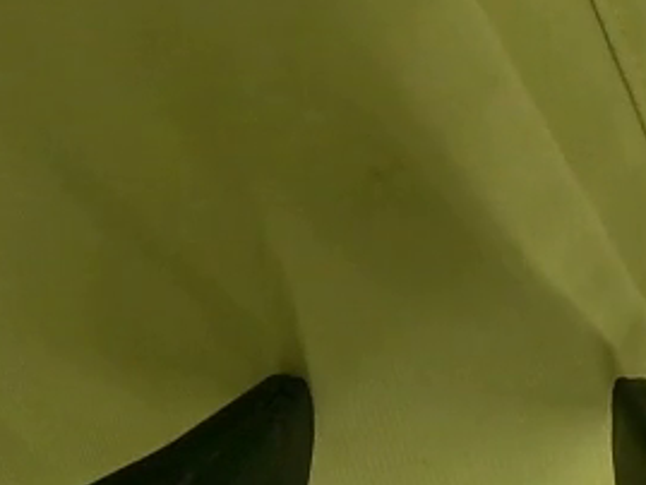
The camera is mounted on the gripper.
> What is the distance between the camera and point (447, 135) in cm?
13.5 cm
> Estimate the distance from the camera to the yellow cloth at (80, 63). [cm]
13.1 cm
> Q: distance between the yellow cloth at (80, 63) and point (138, 255) in cm?
2.8 cm
> What is the true 3D distance from point (455, 54) to point (27, 85) in cm?
5.6 cm
> Point (433, 385) is how far from point (447, 135) in cm?
4.2 cm
> How far does the camera sit from point (138, 255) in cm?
14.3 cm
